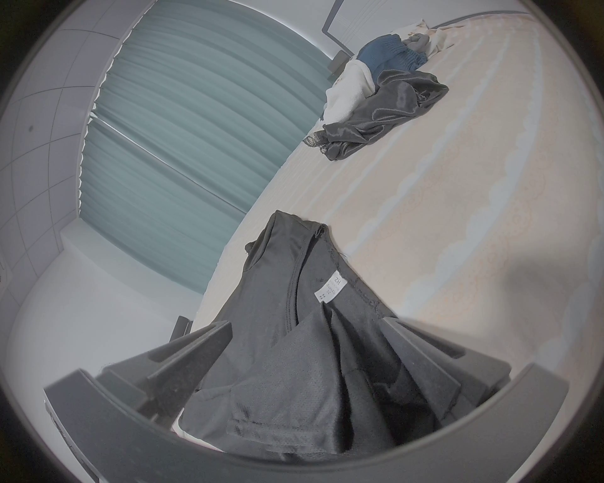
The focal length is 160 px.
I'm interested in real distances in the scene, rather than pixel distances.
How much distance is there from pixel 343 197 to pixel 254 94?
1.55 m

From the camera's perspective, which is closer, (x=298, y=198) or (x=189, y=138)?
(x=298, y=198)

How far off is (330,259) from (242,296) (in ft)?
0.81

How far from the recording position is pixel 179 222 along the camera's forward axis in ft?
5.32

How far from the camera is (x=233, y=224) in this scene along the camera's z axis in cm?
173.0

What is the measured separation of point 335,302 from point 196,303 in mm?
2783

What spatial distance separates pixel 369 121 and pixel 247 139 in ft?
4.73

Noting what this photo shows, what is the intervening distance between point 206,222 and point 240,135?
98.9 cm

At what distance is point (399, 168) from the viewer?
149mm

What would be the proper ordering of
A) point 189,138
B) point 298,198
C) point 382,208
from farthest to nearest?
point 189,138, point 298,198, point 382,208

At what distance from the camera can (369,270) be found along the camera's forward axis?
0.12m

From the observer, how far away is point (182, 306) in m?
1.98

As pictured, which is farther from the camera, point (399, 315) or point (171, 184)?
point (171, 184)

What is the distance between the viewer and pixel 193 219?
5.337 ft

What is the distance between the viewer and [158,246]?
5.665 feet

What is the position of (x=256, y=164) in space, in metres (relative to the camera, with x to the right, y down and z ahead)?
(-0.421, -0.727, 1.422)

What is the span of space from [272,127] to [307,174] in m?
1.23

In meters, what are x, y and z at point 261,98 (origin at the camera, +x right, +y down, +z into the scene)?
(-0.348, -1.233, 1.104)

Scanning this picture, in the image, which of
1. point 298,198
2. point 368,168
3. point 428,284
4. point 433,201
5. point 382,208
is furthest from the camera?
point 298,198

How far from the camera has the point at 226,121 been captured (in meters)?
1.17

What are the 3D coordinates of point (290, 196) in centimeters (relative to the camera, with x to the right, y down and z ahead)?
(-3.1, -12.2, 43.5)

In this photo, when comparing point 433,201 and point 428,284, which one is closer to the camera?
point 428,284

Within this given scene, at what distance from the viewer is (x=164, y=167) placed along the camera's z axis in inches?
49.71
